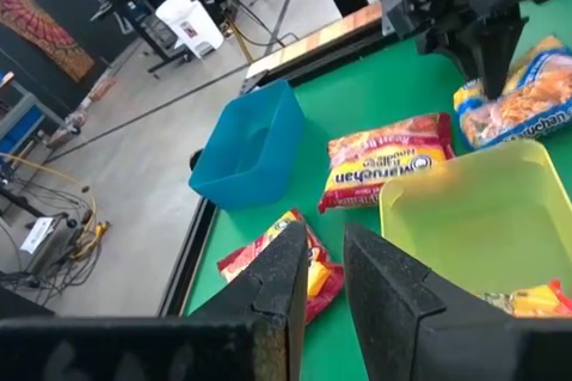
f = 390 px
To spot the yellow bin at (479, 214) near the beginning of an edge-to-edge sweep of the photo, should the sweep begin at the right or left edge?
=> right
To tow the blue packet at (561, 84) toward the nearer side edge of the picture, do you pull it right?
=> yes
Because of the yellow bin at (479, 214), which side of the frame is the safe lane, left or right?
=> left
